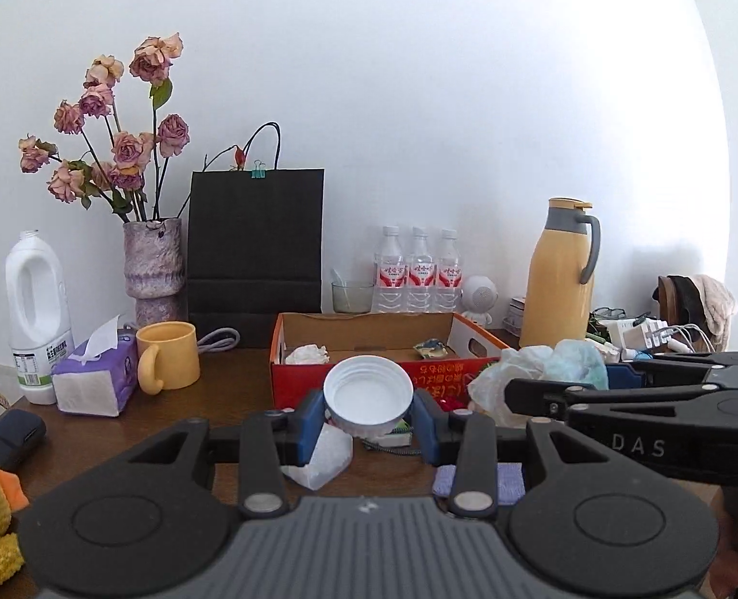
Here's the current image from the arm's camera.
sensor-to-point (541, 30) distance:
27.3 in.
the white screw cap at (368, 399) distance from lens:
5.8 in.
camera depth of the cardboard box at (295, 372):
16.3 in.
